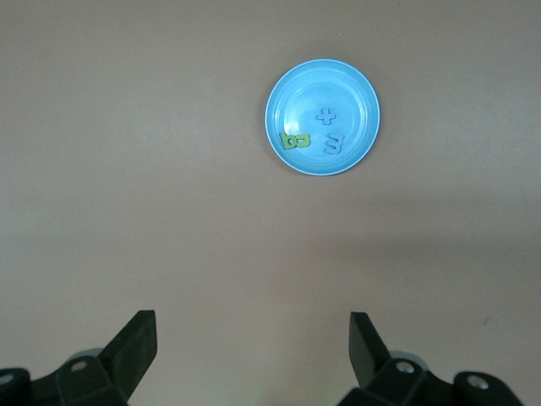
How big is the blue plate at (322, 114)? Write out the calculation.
Actual span ≈ 19.8 cm
Opposite edges: (322, 59), (322, 174)
Span in pixels = 174 − 59 = 115 px
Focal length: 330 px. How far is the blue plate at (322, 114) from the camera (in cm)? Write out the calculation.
Depth = focal length × actual span ÷ span in pixels = 330 × 19.8 ÷ 115 = 56.8 cm
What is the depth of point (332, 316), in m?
0.645
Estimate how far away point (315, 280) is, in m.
0.638
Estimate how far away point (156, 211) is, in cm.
64.5
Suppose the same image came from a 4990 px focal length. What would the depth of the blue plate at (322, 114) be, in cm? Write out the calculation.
Depth = focal length × actual span ÷ span in pixels = 4990 × 19.8 ÷ 115 = 859.1 cm
